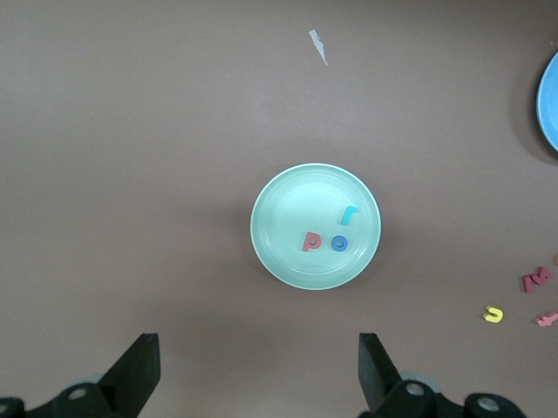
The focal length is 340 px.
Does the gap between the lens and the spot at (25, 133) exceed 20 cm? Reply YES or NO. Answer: YES.
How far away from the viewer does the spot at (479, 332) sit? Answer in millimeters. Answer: 550 mm.
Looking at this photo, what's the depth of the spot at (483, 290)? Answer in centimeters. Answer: 53.9 cm.
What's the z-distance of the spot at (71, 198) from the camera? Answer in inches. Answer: 22.0 in.
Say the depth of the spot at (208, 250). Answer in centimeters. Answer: 55.8 cm.
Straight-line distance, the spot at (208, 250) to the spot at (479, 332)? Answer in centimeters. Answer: 46.6 cm.
